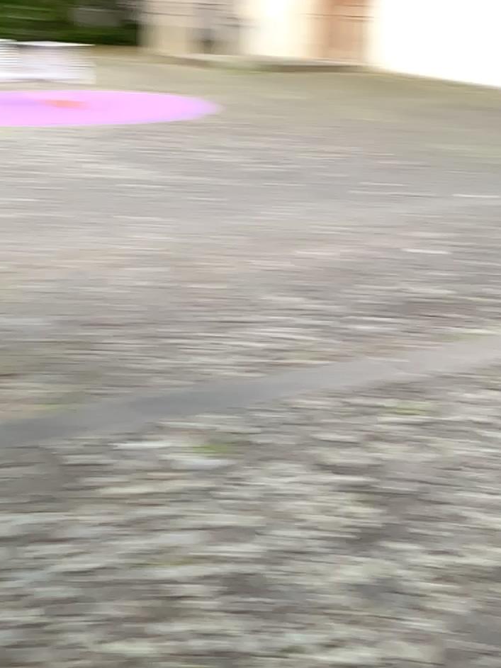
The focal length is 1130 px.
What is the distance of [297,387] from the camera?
14.8 feet

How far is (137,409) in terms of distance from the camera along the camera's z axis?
430cm

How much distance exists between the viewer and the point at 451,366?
15.5 feet

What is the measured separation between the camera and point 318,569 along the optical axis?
10.1 feet

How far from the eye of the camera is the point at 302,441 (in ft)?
13.0

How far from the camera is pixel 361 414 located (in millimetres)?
4220

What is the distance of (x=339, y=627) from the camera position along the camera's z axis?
2.77 metres

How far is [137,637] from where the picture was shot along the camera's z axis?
274cm

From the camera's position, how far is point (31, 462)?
12.5ft
